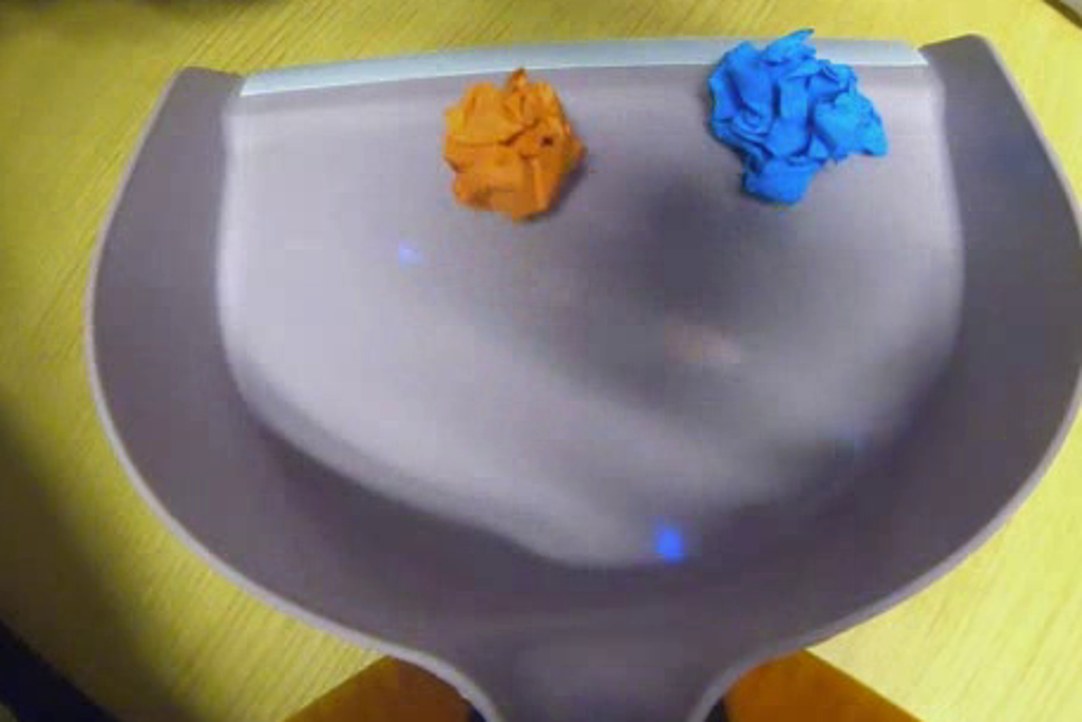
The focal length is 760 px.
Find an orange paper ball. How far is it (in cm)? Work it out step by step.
Position in the image: (508, 146)
Endpoints: (449, 167), (572, 130)
Apparent size = sqrt((572 - 449)^2 + (167 - 130)^2) = 128 px
Actual size: about 3.0 cm
Distance from the camera = focal length * actual size / apparent size = 760 * 3.0 / 128 = 17.8 cm
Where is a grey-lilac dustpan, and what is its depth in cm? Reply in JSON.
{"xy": [589, 364], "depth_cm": 16.5}
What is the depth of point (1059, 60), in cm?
22.2
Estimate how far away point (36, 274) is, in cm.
20.4
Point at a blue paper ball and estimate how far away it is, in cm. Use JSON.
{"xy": [793, 115], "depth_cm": 16.9}
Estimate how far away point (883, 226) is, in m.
0.17
